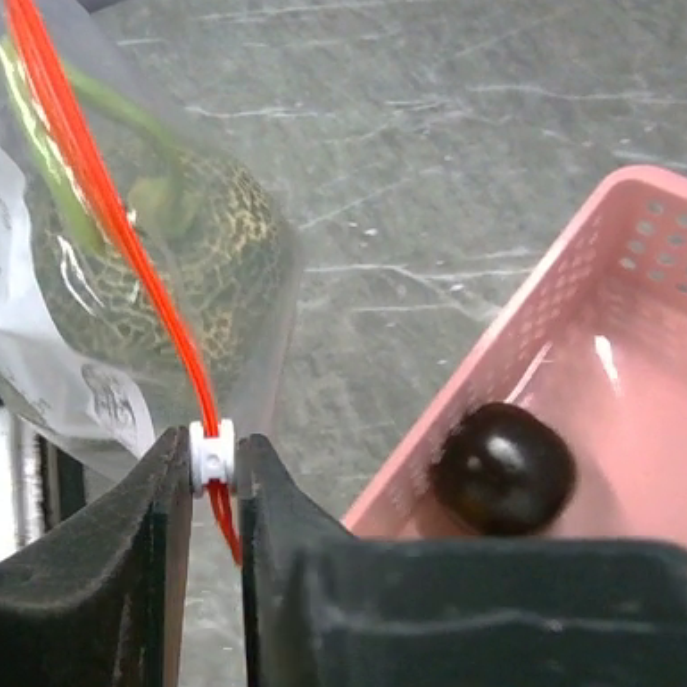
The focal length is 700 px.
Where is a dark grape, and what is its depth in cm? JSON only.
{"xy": [504, 468], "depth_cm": 31.4}
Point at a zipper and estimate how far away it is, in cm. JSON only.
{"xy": [90, 168], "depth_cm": 16.3}
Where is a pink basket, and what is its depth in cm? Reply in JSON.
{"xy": [661, 320], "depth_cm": 37.5}
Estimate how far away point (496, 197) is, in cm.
43.4
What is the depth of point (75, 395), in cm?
18.7
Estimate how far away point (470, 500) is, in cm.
32.0
